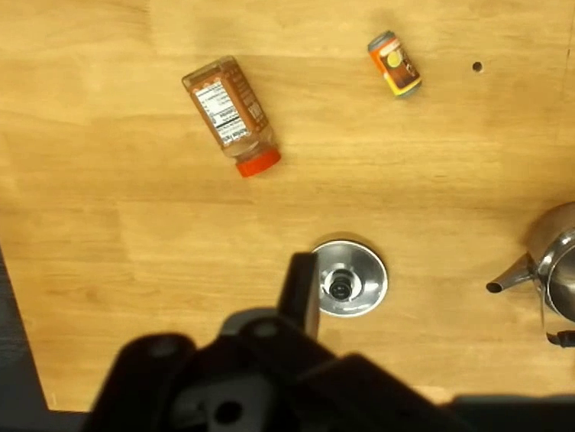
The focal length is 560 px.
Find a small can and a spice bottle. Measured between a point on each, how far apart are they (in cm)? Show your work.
Small can: at (394, 63), depth ≈ 49.3 cm
Spice bottle: at (228, 112), depth ≈ 50.8 cm
Difference in the image plane ≈ 15.5 cm
Depth difference = 50.8 − 49.3 = 1.5 cm
Total distance = √(difference in the image plane² + depth difference²) = √(15.5² + 1.5²) = 15.6 cm
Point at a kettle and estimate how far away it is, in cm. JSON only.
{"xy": [573, 221], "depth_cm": 52.4}
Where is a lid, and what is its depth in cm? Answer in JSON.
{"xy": [360, 287], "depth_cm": 60.4}
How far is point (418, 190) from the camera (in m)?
0.57
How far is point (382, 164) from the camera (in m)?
0.56
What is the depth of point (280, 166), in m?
0.57
